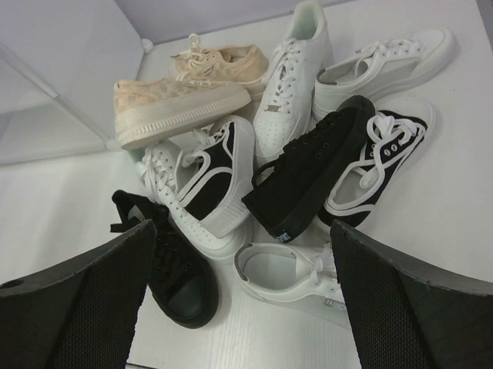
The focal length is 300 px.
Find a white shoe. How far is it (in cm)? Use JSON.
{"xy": [389, 67], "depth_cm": 43.6}
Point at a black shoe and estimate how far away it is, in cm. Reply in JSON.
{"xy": [182, 284], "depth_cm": 40.5}
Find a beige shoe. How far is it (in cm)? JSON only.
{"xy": [158, 111], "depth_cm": 40.4}
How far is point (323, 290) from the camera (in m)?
0.325
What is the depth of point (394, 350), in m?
0.085
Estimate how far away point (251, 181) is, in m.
0.363
